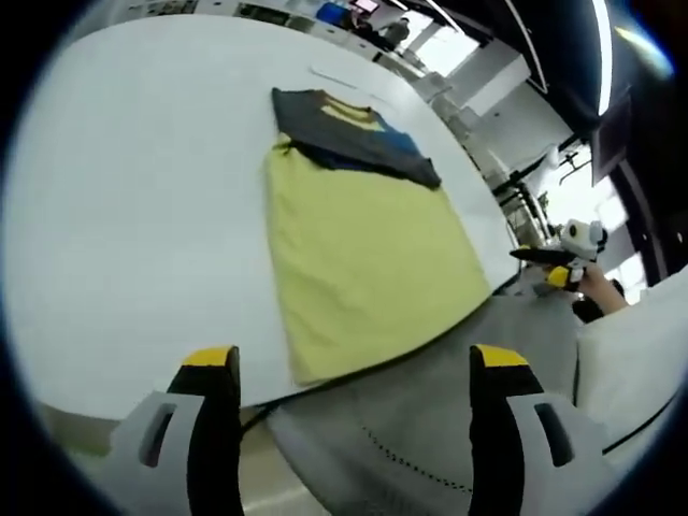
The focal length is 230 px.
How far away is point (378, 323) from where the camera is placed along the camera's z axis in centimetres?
20.6

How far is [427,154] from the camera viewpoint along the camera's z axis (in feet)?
1.65

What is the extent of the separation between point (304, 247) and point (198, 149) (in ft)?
0.51

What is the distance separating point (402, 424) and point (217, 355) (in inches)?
7.51

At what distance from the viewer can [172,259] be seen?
128 mm

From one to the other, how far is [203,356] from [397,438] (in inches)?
7.64

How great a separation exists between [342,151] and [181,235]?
22.6cm

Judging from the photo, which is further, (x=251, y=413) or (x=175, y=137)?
(x=175, y=137)

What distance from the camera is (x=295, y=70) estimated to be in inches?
14.57

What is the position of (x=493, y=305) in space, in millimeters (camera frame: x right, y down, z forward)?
(264, 100, 362)

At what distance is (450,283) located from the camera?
30.4 centimetres

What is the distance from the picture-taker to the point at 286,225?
196 mm

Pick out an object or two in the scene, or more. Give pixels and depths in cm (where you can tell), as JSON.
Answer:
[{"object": "garment", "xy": [360, 258], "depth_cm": 22.9}, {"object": "white table", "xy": [140, 215]}]

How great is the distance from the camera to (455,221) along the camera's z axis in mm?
404

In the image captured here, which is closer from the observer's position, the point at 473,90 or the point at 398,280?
the point at 398,280

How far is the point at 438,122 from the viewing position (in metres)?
0.84

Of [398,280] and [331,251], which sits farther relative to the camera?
[398,280]

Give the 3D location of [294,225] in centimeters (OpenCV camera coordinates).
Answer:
(-5.4, -2.5, 20.1)
